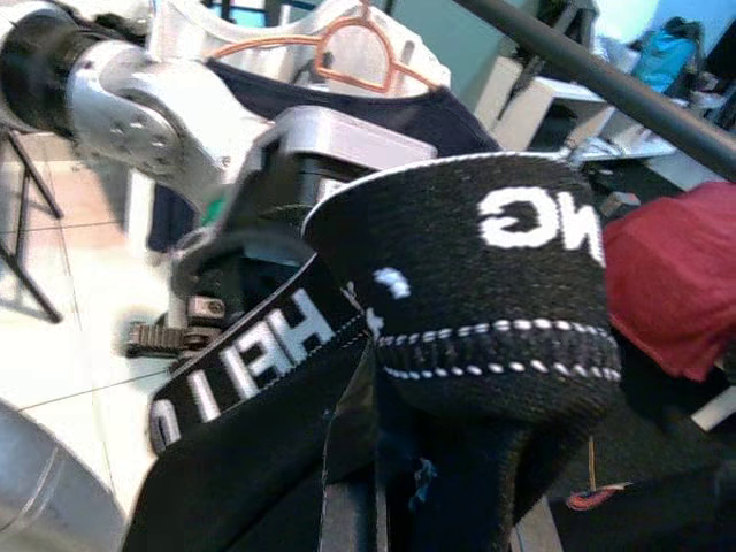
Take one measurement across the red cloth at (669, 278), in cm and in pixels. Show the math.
Actual size ≈ 43.5 cm
Edge pixels: (669, 198), (669, 374)
Size in the image = 374 − 198 = 176 px
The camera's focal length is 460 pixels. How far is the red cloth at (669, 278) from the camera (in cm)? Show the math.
Depth = focal length × actual size ÷ size in the image = 460 × 43.5 ÷ 176 = 113.7 cm
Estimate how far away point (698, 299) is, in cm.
104.1
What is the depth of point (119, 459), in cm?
85.6
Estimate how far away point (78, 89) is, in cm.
21.6
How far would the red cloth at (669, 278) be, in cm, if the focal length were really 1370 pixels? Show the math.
Depth = focal length × actual size ÷ size in the image = 1370 × 43.5 ÷ 176 = 338.6 cm
